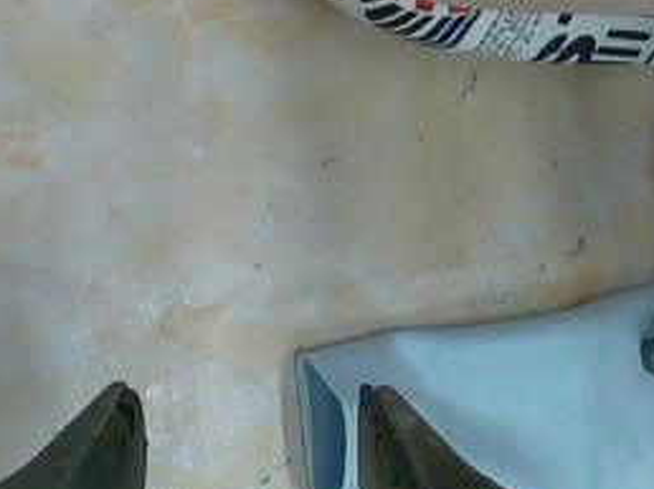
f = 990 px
the depth at the spot at pixel (6, 254) in inches?
7.4
the depth at the spot at pixel (351, 100) in inches?
9.2
the depth at the spot at pixel (406, 287) in inches?
9.4
the depth at the spot at pixel (44, 381) in inches?
7.5
the depth at the spot at pixel (340, 363) in inches?
8.9
the depth at the spot at pixel (150, 148) in inches?
8.1
Could you estimate how far the spot at pixel (148, 307) is from the camera in inches?
8.0
Any idea how far the spot at pixel (148, 307) is from the spot at pixel (340, 363) in inches?
1.9
